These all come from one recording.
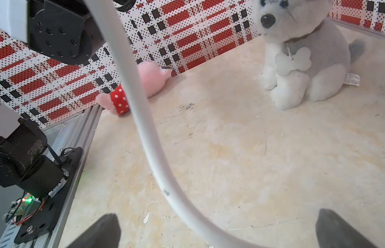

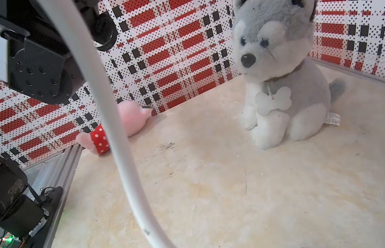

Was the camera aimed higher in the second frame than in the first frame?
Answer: Yes.
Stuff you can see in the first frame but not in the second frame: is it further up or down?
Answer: Down.
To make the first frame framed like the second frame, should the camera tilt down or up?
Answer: Up.
